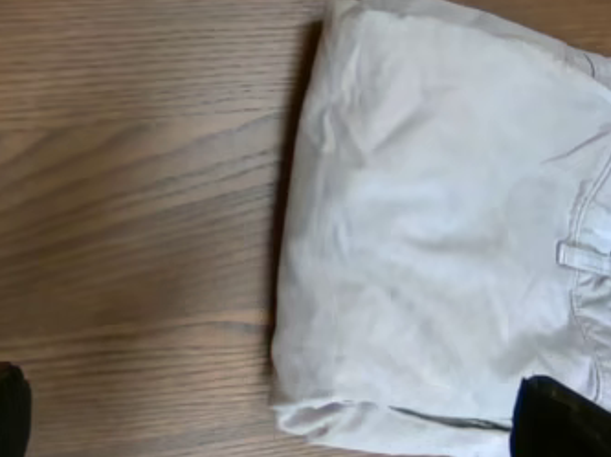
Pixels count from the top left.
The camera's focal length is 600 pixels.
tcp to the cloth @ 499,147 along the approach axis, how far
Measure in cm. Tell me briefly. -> 25.4cm along the approach axis.
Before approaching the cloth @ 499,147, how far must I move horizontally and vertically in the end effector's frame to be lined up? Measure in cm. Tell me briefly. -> Shift 13.1cm right and 6.1cm down.
